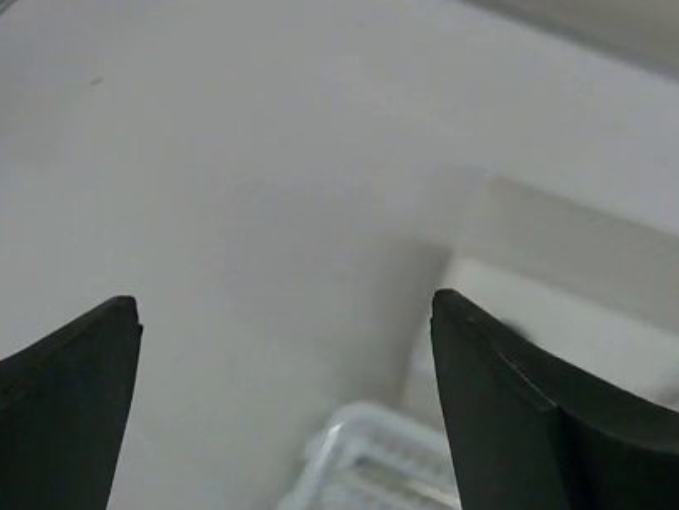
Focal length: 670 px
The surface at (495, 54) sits 531 mm from the camera.
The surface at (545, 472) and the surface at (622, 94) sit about 493 mm from each other.
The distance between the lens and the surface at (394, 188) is 478 mm.
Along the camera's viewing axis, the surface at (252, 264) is 454 mm out.
